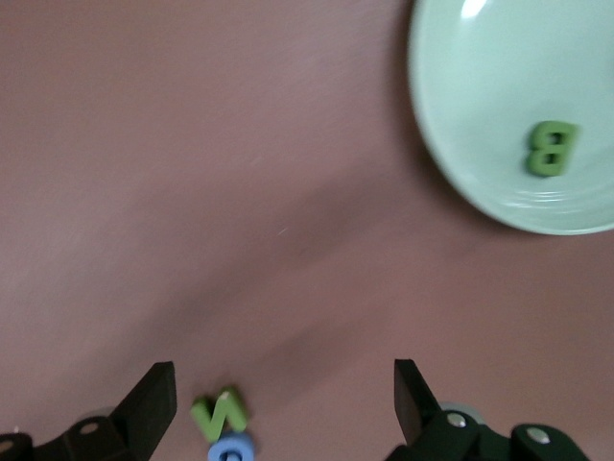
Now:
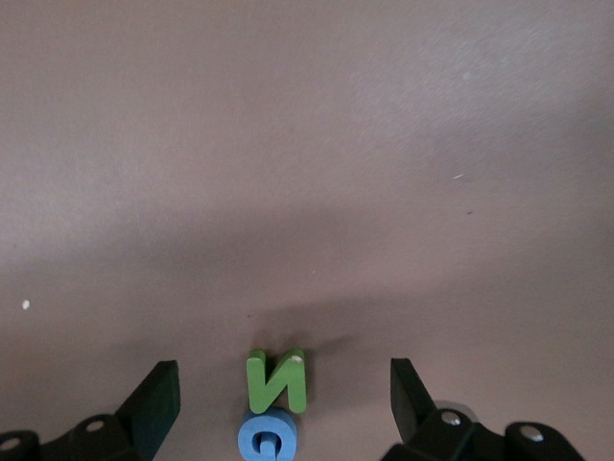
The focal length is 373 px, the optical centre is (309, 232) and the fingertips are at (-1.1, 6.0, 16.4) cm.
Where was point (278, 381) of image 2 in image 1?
[220, 414]
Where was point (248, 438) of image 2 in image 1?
[216, 459]
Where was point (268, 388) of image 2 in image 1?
[214, 421]
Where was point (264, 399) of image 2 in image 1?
[214, 430]
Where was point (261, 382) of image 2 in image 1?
[207, 420]
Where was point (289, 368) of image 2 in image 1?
[223, 402]
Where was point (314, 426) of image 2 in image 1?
[263, 434]
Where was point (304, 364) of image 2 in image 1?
[233, 394]
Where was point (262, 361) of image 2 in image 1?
[203, 405]
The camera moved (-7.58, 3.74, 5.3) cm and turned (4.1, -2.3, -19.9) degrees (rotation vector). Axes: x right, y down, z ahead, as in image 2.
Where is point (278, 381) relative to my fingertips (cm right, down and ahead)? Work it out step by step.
In image 1: (220, 414)
Lens distortion: small
Corrected for the turn = (220, 414) rotated by (-4.1, 2.3, 19.9) degrees = (170, 405)
Shift in x = 170 − 278 = -108 px
Pixels from centre = 170 − 309 = -139 px
Depth = (focal length × move right − pixels from centre × move ahead) ÷ shift = (373 × (-7.58) − (-139) × 5.3) ÷ (-108) = (-2827.34 − (-736.7)) ÷ (-108) = -2090.64 ÷ (-108) = 19.4 cm
Right of the camera = (x − centre x) × depth ÷ focal length = (278 − 309) × 19.4 ÷ 373 = -1.6 cm
Down from the camera = (y − centre y) × depth ÷ focal length = (381 − 232) × 19.4 ÷ 373 = 7.7 cm
From the fingertips = (right, down, depth) − fingertips = (-1.6, 7.7, 19.4) − (-1.1, 6.0, 16.4) = (-0.5, 1.7, 3.0) cm
Between the fingers? no
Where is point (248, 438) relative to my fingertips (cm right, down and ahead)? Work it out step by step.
In image 1: (216, 459)
Lens distortion: small
Corrected for the turn = (216, 459) rotated by (-4.1, 2.3, 19.9) degrees = (150, 448)
Shift in x = 150 − 248 = -98 px
Pixels from centre = 150 − 309 = -159 px
Depth = (focal length × move right − pixels from centre × move ahead) ÷ shift = (373 × (-7.58) − (-159) × 5.3) ÷ (-98) = (-2827.34 − (-842.7)) ÷ (-98) = -1984.64 ÷ (-98) = 20.3 cm
Right of the camera ≈ -3.3 cm
Down from the camera ≈ 11.4 cm
From the fingertips = (right, down, depth) − fingertips = (-3.3, 11.4, 20.3) − (-1.1, 6.0, 16.4) = (-2.2, 5.4, 3.9) cm
Between the fingers? no
